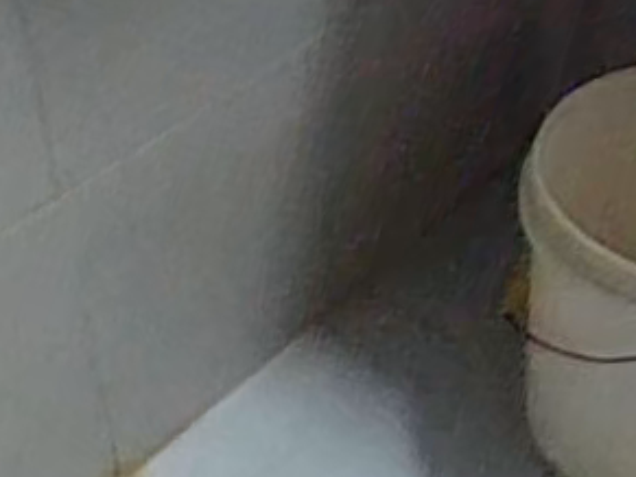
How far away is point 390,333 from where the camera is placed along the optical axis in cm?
116.9

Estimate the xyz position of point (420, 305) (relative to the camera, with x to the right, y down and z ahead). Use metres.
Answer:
(0.093, 0.060, 1.162)

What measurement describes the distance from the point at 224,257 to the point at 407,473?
236 millimetres

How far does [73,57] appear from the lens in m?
0.87

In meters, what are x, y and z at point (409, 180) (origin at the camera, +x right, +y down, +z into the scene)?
(0.076, -0.048, 1.068)

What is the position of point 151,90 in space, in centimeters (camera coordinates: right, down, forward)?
(-11.8, -10.5, 90.7)

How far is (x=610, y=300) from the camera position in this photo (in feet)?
2.83

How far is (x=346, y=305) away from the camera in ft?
3.77

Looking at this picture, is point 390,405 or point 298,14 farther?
point 390,405

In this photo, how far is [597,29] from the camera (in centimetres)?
103.3

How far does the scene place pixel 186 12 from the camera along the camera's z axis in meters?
0.93

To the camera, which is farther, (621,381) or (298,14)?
(298,14)

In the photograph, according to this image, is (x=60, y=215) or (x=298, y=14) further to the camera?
(x=298, y=14)

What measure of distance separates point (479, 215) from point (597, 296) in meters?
0.27

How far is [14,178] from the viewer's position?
33.14 inches

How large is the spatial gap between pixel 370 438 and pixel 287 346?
11.4 cm

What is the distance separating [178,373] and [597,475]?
35.6cm

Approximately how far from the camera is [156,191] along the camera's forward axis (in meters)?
0.93

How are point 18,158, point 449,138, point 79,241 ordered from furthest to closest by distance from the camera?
point 449,138
point 79,241
point 18,158

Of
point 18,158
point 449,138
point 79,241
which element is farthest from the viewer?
point 449,138

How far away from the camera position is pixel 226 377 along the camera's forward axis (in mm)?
1130

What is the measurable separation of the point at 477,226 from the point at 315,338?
176 mm

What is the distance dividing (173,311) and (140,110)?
20.1cm
